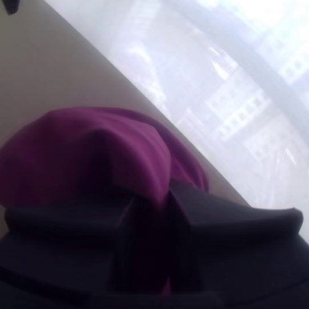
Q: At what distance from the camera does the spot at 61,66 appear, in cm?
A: 32.5
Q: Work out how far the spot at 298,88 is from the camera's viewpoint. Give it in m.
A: 0.387
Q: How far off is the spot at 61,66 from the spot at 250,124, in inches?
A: 19.9
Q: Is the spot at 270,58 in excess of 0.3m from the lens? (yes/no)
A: Yes.
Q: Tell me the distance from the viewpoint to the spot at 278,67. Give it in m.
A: 0.394
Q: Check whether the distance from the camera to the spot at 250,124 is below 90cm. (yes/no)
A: Yes.
